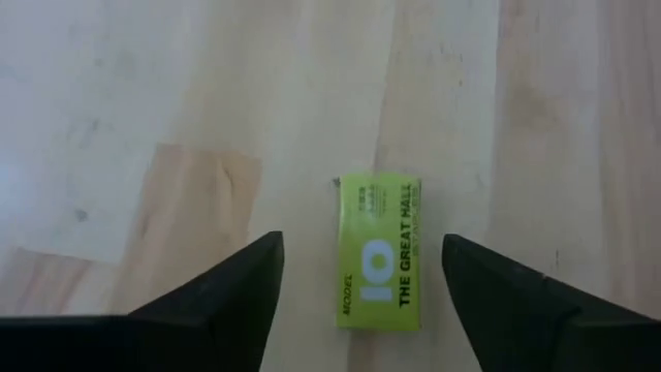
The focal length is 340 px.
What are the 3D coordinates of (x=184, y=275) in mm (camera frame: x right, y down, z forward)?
(-59, 34, 132)

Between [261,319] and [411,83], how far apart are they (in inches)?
4.88

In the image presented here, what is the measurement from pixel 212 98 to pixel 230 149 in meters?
0.027

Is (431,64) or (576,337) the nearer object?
(576,337)

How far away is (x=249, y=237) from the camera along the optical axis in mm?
137

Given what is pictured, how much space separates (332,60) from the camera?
0.523 feet

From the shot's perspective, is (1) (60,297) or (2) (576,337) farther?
(1) (60,297)

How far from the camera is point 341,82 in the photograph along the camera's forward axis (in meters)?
0.157

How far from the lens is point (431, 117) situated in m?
0.154

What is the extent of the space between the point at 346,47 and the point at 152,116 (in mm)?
96

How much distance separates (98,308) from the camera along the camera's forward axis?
0.128m

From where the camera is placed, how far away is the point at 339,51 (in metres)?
0.161

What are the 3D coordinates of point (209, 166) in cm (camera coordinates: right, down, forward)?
(-5.4, -1.0, 14.4)

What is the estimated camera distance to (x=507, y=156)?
15.1cm

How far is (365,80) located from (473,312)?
11.2cm

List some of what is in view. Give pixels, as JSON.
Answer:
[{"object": "yellow staple box", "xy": [379, 251]}]

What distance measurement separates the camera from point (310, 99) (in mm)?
154

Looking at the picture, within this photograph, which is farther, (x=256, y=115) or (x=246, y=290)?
(x=256, y=115)
